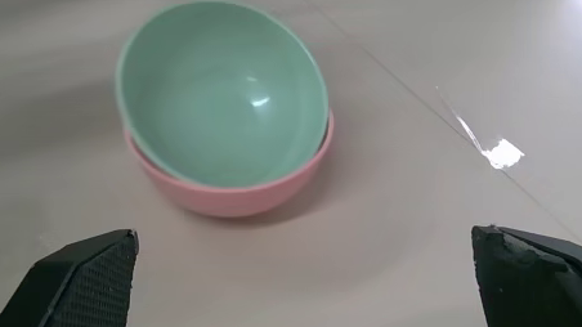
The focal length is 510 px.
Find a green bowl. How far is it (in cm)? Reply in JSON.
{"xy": [222, 92], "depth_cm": 36.2}
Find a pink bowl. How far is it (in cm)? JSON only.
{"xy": [202, 198], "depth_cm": 29.8}
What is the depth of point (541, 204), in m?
0.372
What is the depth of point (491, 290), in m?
0.091
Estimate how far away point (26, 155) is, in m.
0.368
